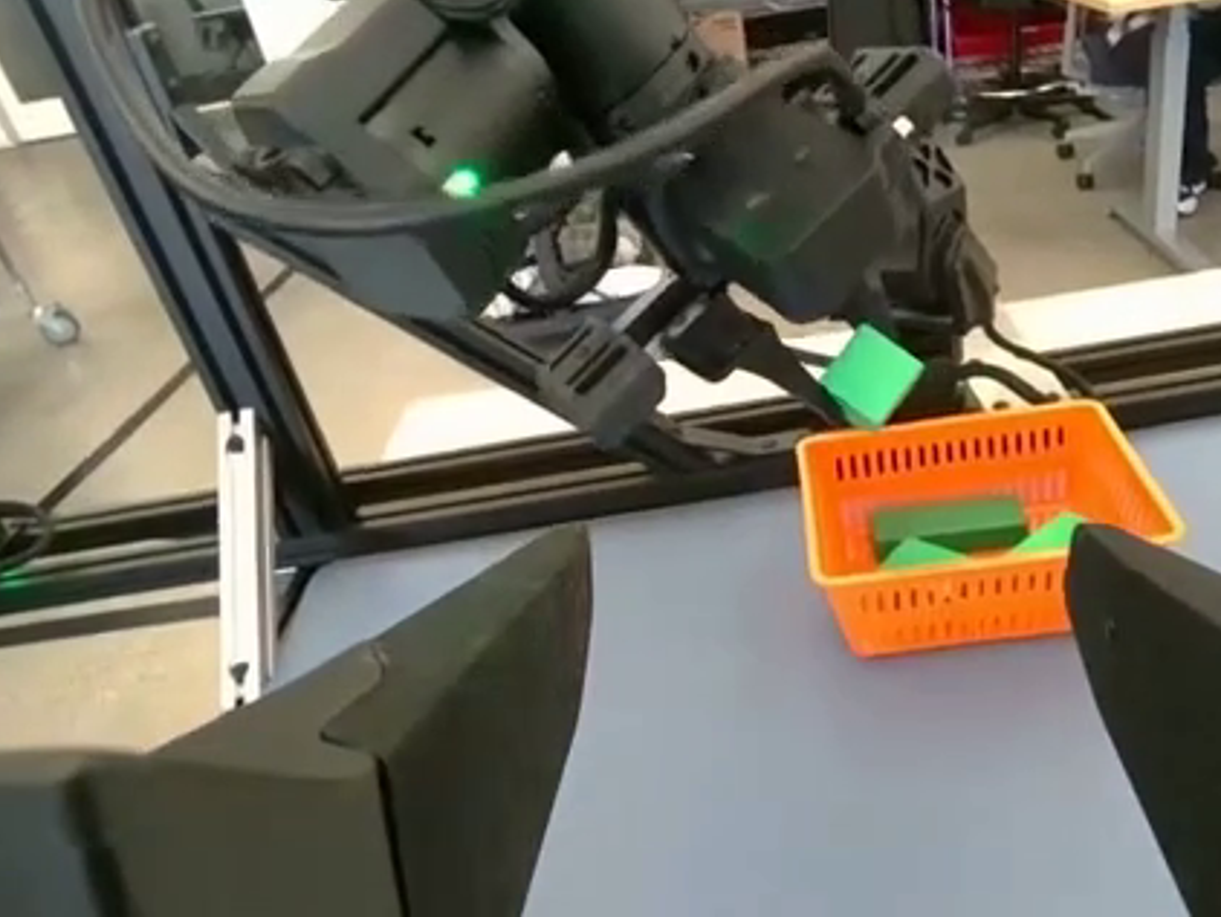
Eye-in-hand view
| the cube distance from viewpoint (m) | 0.36 |
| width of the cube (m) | 0.03 |
